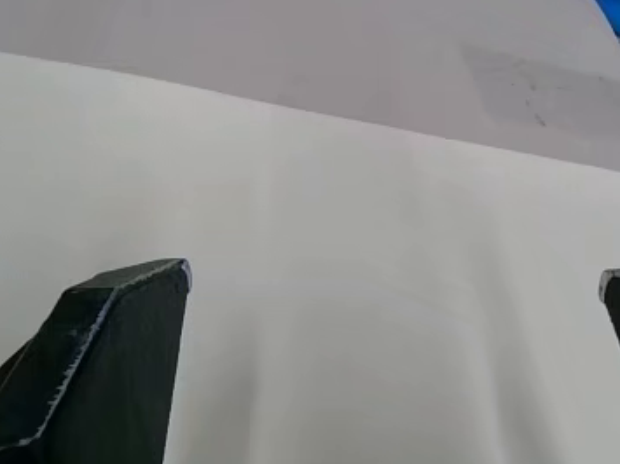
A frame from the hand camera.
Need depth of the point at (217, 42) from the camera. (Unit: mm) 286 millimeters.
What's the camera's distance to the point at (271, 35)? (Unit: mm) 302 millimeters.
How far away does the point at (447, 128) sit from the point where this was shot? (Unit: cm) 30.0 centimeters.
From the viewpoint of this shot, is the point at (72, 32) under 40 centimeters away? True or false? True.
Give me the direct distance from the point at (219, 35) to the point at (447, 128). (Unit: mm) 104 millimeters.
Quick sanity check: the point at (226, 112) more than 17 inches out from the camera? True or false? False.
